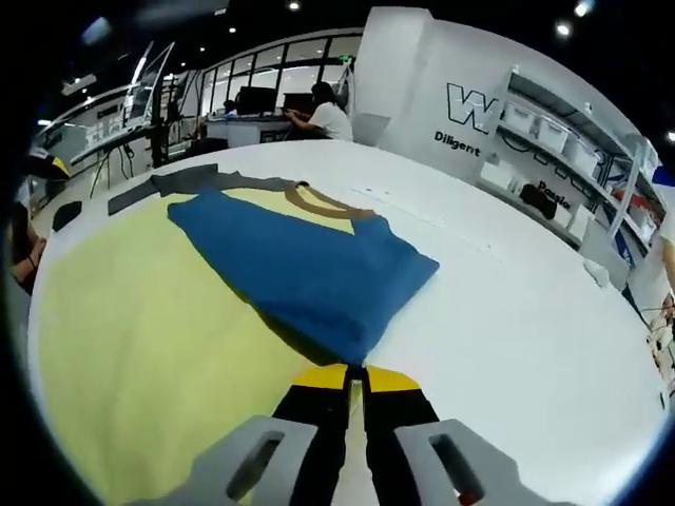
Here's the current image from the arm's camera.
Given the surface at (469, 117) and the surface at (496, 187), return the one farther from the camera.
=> surface at (469, 117)
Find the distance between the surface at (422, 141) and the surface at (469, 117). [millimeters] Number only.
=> 634
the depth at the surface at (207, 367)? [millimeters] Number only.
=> 99
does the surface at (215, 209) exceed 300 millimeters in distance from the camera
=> no
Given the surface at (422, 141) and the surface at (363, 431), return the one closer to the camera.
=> surface at (363, 431)
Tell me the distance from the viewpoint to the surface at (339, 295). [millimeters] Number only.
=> 159
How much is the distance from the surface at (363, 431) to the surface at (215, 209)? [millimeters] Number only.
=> 262
